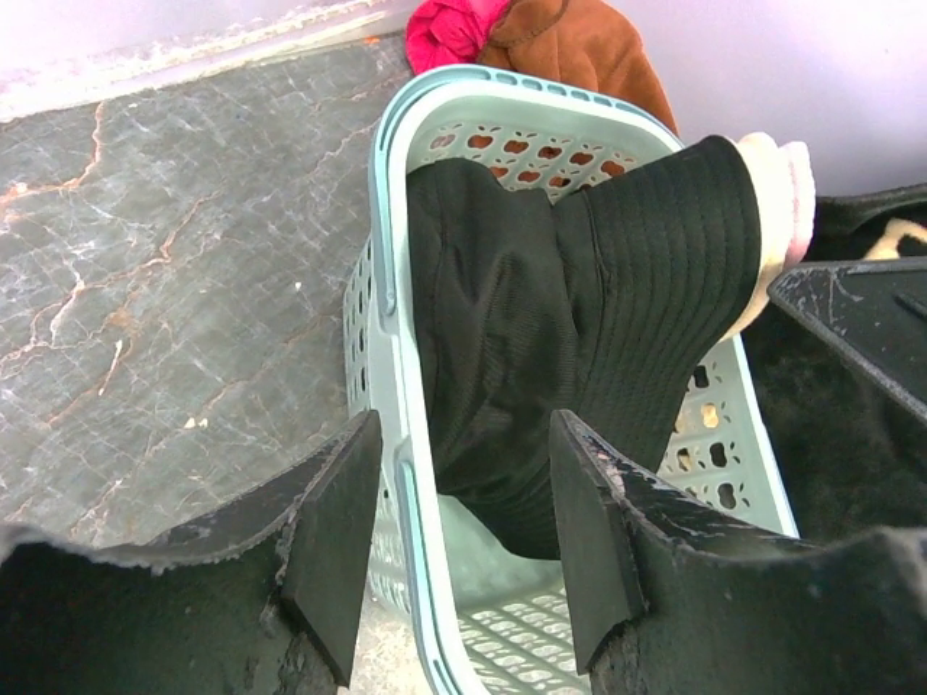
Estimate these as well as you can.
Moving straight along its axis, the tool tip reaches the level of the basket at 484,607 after 0.9 inches.
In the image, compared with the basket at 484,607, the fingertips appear higher.
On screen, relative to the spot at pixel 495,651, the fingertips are higher.
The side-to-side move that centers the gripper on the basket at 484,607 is 0.4 inches right.
